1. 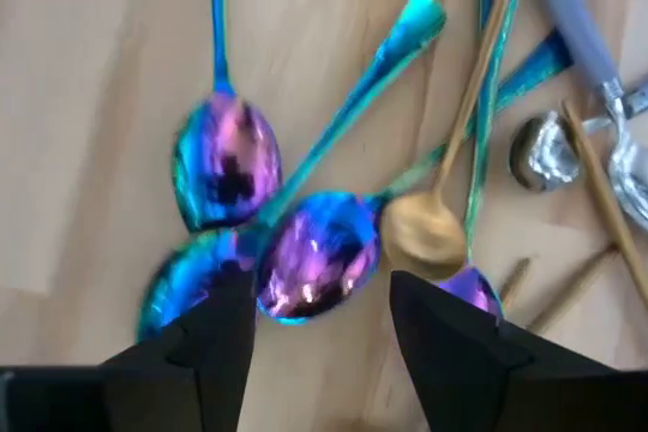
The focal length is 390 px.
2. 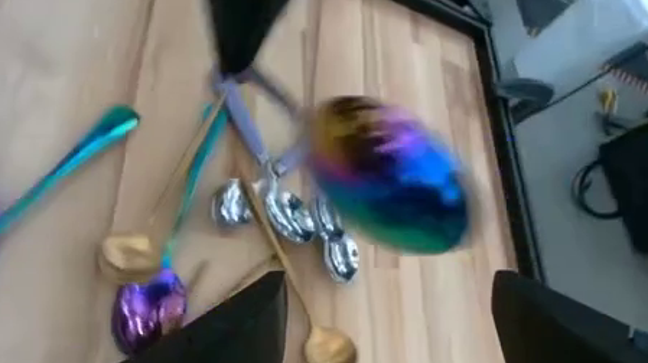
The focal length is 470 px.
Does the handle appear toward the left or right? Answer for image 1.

Right

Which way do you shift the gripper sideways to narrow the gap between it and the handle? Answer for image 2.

Left

